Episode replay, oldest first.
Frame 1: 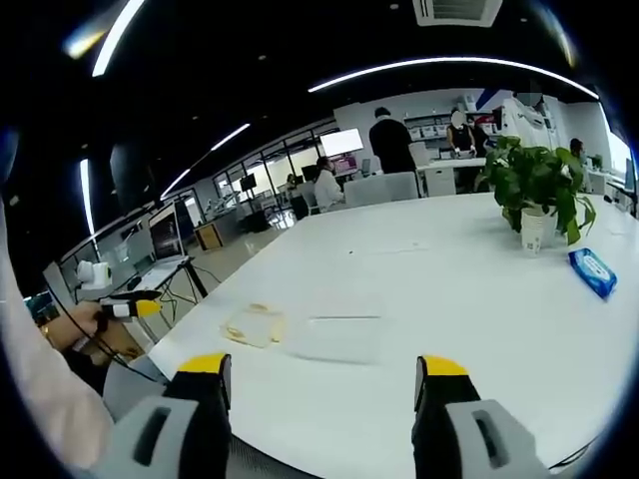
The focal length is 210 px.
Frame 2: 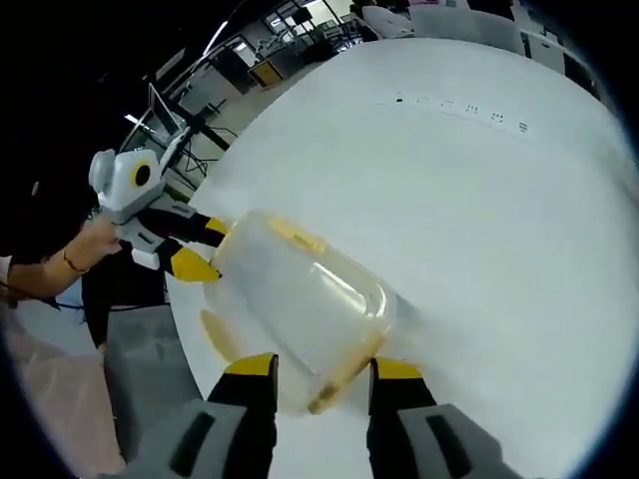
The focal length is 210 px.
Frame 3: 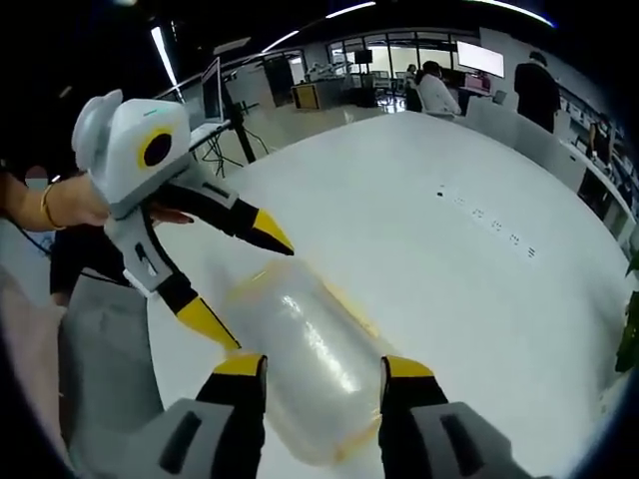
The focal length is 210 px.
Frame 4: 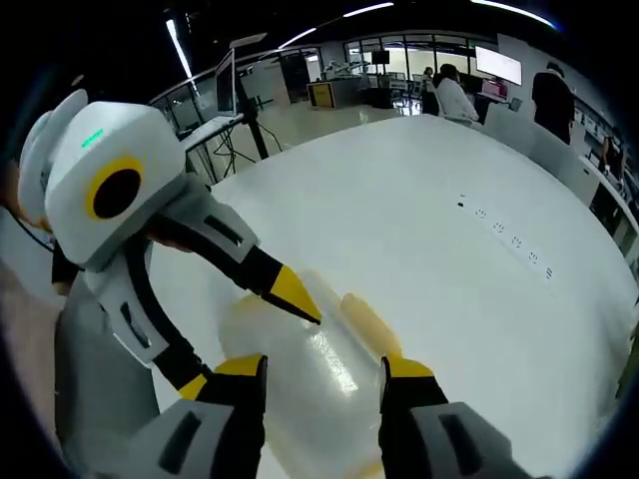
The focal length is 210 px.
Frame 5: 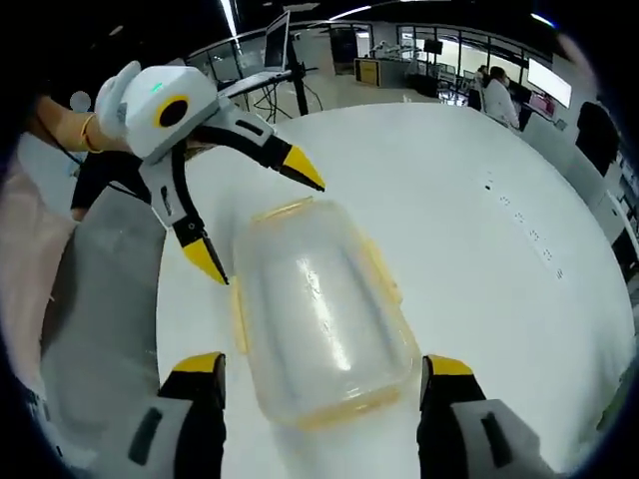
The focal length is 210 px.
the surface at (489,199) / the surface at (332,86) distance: 485.6 centimetres
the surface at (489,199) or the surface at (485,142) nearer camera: The surface at (489,199)
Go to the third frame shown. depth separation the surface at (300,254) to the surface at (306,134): 246.6 centimetres
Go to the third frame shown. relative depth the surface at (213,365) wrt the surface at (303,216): -14.6 centimetres
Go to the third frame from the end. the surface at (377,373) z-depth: 18.9 centimetres
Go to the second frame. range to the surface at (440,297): 15.7 centimetres
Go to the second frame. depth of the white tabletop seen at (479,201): 16.4 centimetres
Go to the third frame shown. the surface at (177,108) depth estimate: 8.6 centimetres
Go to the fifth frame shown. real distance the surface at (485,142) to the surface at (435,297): 54.7 centimetres
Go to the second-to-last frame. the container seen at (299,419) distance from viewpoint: 16.4 centimetres
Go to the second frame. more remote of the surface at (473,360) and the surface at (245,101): The surface at (245,101)
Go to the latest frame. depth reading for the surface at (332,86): 348.3 centimetres
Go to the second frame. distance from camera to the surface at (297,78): 287.8 centimetres
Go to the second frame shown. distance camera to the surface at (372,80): 34.9 centimetres
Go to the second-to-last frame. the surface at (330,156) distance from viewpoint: 50.0 centimetres
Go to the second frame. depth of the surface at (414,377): 8.5 centimetres
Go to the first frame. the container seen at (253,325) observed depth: 47.4 centimetres
